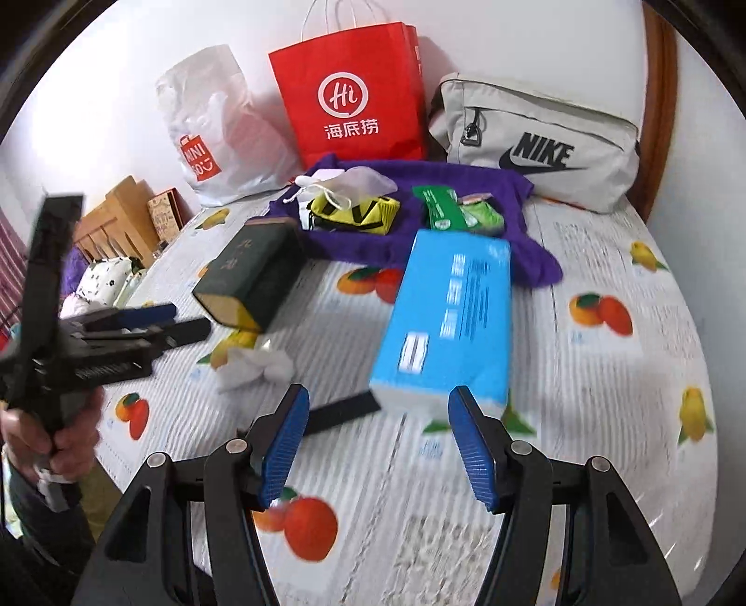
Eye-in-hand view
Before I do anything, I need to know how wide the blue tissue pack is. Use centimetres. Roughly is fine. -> 8
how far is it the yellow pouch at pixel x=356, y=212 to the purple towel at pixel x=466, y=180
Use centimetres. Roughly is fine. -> 18
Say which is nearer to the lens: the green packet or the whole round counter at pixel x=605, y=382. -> whole round counter
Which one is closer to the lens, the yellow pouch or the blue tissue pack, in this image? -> blue tissue pack
